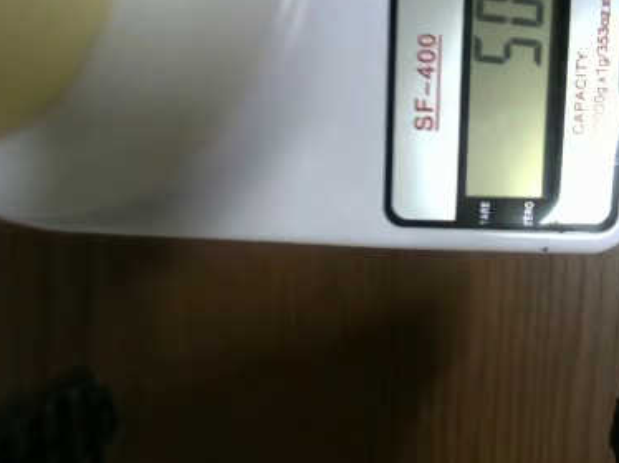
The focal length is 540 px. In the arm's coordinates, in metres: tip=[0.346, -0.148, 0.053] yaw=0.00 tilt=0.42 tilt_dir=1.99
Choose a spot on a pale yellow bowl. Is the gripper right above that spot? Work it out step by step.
Pale yellow bowl: pixel (30, 5)
Going straight down, the gripper lands at: (402, 317)
Offset right in the image ≈ -0.055 m
Offset up in the image ≈ 0.068 m
Image right, in the arm's axes = (cos(yaw), sin(yaw)) = (cos(0.00), sin(0.00)) = (1.000, 0.000)
Image up, in the arm's axes = (-sin(yaw), cos(yaw)) = (0.000, 1.000)
Move = offset right · image right + offset up · image up = -0.055 · (1.000, 0.000) + 0.068 · (0.000, 1.000) = (-0.055, 0.068) m
Goal = tip + move = (0.346, -0.148) + (-0.055, 0.068) = (0.291, -0.080) m
Distance to move = √((-0.055)² + 0.068²) = 0.087 m
Lined up (within 0.02 m)? 0.087 ≥ 0.02, so no
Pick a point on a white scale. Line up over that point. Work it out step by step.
White scale: pixel (361, 83)
Going straight down, the gripper lands at: (402, 317)
Offset right in the image ≈ -0.008 m
Offset up in the image ≈ 0.062 m
Image right, in the arm's axes = (cos(yaw), sin(yaw)) = (cos(0.00), sin(0.00)) = (1.000, 0.000)
Image up, in the arm's axes = (-sin(yaw), cos(yaw)) = (0.000, 1.000)
Move = offset right · image right + offset up · image up = -0.008 · (1.000, 0.000) + 0.062 · (0.000, 1.000) = (-0.008, 0.062) m
Goal = tip + move = (0.346, -0.148) + (-0.008, 0.062) = (0.338, -0.086) m
Distance to move = √((-0.008)² + 0.062²) = 0.063 m
Lined up before moving (within 0.02 m)? 0.063 ≥ 0.02, so no
